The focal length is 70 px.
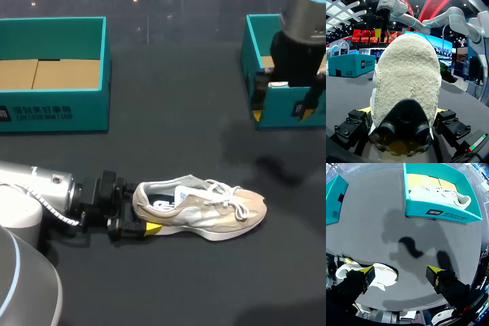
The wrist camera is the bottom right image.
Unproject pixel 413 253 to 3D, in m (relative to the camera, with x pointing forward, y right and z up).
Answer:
(0.309, 0.026, -0.037)

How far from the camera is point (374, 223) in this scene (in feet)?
0.94

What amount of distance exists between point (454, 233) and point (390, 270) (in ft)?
1.18

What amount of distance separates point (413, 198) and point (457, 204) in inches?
8.08

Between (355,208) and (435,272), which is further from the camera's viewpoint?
(355,208)

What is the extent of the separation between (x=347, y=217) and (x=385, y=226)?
0.23m

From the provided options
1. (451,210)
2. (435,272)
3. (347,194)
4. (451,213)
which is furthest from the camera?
(347,194)

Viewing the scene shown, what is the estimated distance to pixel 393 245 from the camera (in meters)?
0.30

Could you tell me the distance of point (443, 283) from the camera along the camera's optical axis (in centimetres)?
6.6

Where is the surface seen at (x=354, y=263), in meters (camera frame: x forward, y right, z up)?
(0.278, -0.260, -0.098)

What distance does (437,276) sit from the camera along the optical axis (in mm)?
81

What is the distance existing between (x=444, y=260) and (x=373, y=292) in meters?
0.42

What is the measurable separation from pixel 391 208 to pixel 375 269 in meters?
0.27

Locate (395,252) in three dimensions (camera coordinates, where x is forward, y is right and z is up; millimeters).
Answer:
(303, -51, -34)

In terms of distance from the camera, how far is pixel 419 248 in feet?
1.01

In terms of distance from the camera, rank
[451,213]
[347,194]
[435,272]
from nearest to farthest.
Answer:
[435,272] < [451,213] < [347,194]

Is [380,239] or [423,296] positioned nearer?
[380,239]

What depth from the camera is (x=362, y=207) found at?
0.27 m

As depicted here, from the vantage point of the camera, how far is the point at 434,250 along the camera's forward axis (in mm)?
315

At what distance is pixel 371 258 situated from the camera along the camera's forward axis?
29.8 centimetres

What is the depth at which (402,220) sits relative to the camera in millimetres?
293

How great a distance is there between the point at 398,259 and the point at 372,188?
0.39 m

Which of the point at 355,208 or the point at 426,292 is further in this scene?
the point at 426,292
